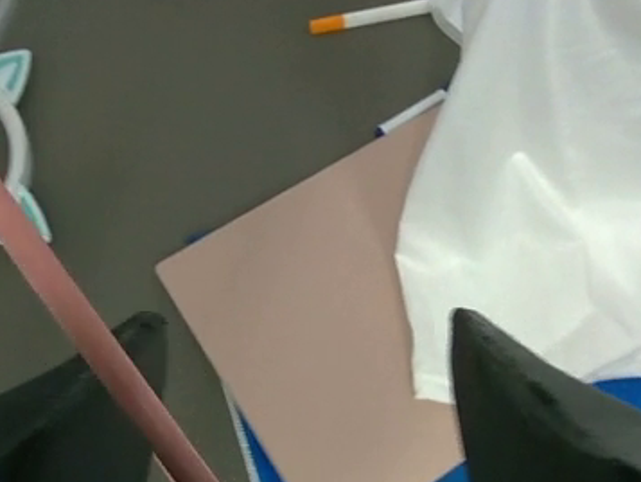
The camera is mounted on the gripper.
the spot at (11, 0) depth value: 62.5 cm
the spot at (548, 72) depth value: 41.1 cm
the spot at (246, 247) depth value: 53.6 cm
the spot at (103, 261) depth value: 53.7 cm
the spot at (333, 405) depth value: 47.7 cm
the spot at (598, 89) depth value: 43.0 cm
